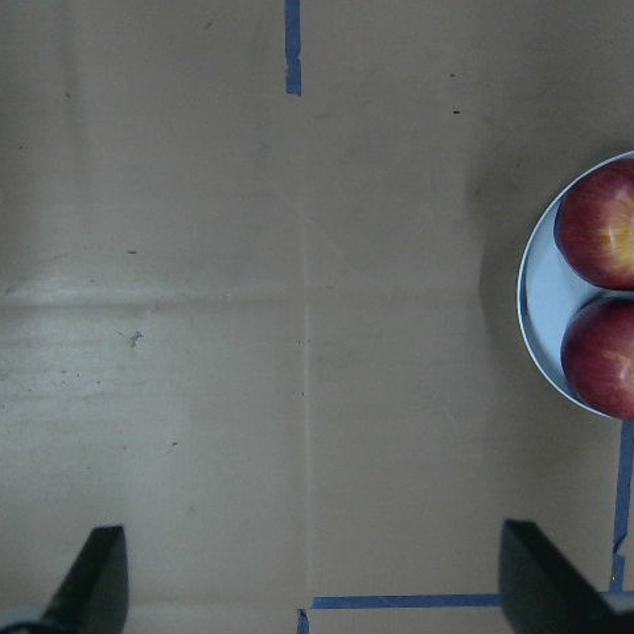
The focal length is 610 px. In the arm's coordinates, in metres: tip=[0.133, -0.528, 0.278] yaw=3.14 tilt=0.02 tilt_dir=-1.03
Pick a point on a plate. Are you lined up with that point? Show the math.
Plate: pixel (550, 289)
Where the gripper would land: (289, 368)
Gap right in the picture ≈ 0.176 m
Gap up in the picture ≈ 0.051 m
Picture right, in the arm's axes = (cos(yaw), sin(yaw)) = (cos(3.14), sin(3.14)) = (-1.000, 0.002)
Picture up, in the arm's axes = (-sin(yaw), cos(yaw)) = (-0.002, -1.000)
Move = gap right * picture right + gap up * picture up = 0.176 * (-1.000, 0.002) + 0.051 * (-0.002, -1.000) = (-0.176, -0.051) m
New position = tip + move = (0.133, -0.528) + (-0.176, -0.051) = (-0.043, -0.579) m
Distance to move = sqrt((-0.176)^2 + (-0.051)^2) = 0.183 m
Lined up (within 0.02 m)? 0.183 >= 0.02, so no
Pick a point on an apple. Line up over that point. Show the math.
Apple: pixel (621, 214)
Where the gripper would land: (289, 368)
Gap right in the picture ≈ 0.188 m
Gap up in the picture ≈ 0.095 m
Picture right, in the arm's axes = (cos(yaw), sin(yaw)) = (cos(3.14), sin(3.14)) = (-1.000, 0.002)
Picture up, in the arm's axes = (-sin(yaw), cos(yaw)) = (-0.002, -1.000)
Move = gap right * picture right + gap up * picture up = 0.188 * (-1.000, 0.002) + 0.095 * (-0.002, -1.000) = (-0.188, -0.095) m
New position = tip + move = (0.133, -0.528) + (-0.188, -0.095) = (-0.055, -0.623) m
Distance to move = sqrt((-0.188)^2 + (-0.095)^2) = 0.211 m
Already lined up (within 0.02 m)? 0.211 >= 0.02, so no
